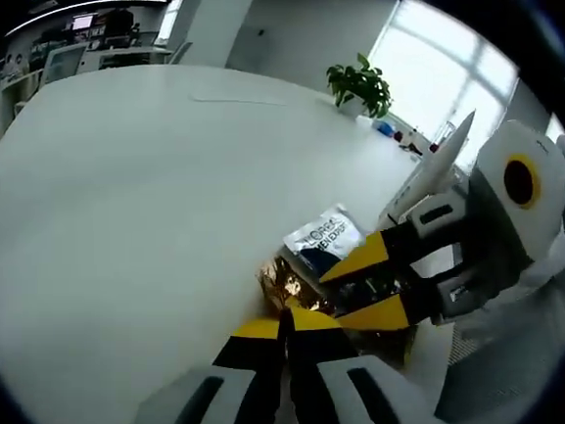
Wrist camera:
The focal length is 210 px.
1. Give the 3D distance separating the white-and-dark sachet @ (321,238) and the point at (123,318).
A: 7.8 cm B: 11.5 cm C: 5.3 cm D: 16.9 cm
D: 16.9 cm
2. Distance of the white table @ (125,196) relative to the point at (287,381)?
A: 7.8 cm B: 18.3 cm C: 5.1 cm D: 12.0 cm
B: 18.3 cm
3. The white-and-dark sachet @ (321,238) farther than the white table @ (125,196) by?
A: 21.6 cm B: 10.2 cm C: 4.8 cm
C: 4.8 cm
